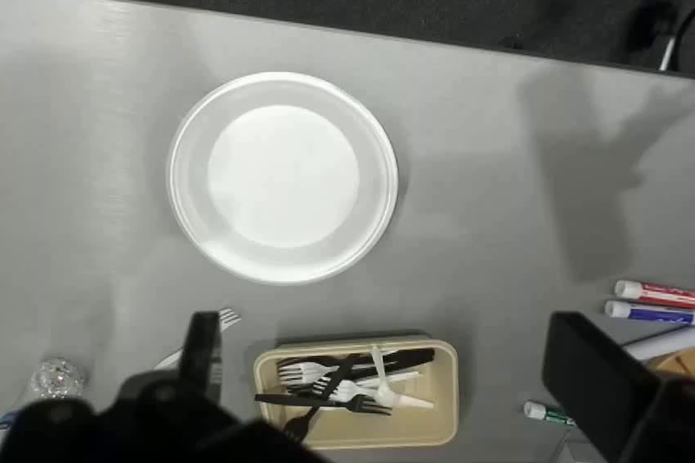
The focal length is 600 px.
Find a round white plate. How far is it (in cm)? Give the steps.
Location: (281, 172)
Edges: (167, 178), (397, 178)
Apparent size = 397 − 167 = 230 px
True size ≈ 22.7 cm
Distance = focal length × true size ÷ apparent size = 600 × 22.7 ÷ 230 = 59.2 cm
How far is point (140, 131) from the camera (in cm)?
60.1
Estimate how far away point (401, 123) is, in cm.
57.6
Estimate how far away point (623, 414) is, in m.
0.126
